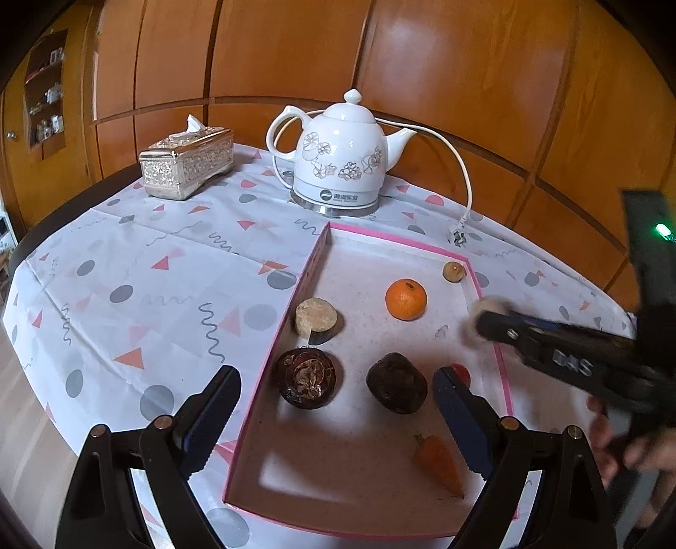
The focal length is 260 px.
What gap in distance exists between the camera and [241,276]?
10.33 inches

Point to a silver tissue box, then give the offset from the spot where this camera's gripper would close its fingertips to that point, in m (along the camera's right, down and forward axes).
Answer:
[188,163], offset (-0.248, -0.256, 0.216)

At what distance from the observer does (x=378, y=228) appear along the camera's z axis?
1.198ft

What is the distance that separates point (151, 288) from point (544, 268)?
673 mm

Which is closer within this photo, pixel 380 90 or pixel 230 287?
pixel 230 287

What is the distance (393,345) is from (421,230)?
242mm

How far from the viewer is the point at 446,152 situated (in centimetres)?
41.3

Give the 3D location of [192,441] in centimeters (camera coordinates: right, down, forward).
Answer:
(-4.5, 4.6, 6.2)

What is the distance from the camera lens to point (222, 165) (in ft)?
1.438

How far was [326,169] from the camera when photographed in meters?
0.341

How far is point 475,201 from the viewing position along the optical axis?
0.453 m

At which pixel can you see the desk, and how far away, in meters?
[127,270], 0.239 meters

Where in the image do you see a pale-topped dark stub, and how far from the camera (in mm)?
(316, 320), 203 mm

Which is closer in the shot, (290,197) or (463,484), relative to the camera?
(463,484)

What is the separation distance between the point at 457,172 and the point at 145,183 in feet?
1.985

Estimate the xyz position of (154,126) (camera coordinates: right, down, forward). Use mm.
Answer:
(-568, -524, 532)

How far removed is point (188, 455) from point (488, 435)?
0.093 metres

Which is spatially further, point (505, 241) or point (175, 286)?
point (505, 241)

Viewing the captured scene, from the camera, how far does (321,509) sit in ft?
0.395

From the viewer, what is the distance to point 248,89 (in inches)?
16.91

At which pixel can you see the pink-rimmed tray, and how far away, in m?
(296, 296), 0.217 m

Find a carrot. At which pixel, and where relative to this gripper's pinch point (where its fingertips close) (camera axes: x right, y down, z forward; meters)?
[437,463], offset (0.068, 0.078, 0.007)

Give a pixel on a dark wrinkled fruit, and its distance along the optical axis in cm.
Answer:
[307,378], 16.4 cm
